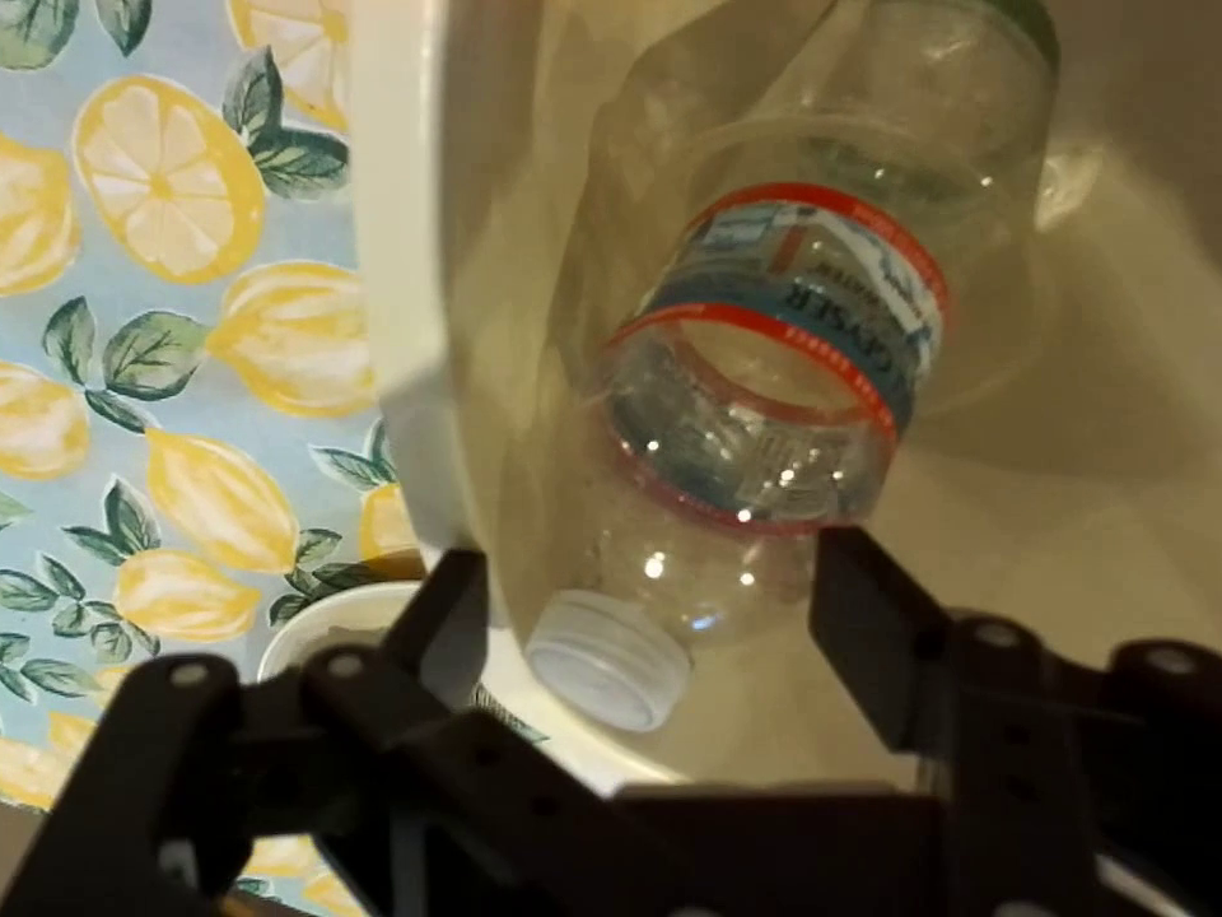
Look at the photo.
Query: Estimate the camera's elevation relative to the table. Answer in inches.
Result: 13.2
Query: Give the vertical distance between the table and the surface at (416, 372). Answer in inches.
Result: 8.3
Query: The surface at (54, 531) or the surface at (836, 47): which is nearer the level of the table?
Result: surface at (54, 531)
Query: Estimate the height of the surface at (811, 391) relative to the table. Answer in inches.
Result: 6.7
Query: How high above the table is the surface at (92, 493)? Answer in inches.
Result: 0.0
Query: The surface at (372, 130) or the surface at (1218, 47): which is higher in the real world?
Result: surface at (372, 130)
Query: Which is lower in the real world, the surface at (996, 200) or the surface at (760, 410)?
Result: surface at (996, 200)
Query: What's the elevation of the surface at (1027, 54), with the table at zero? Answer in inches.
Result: 1.8
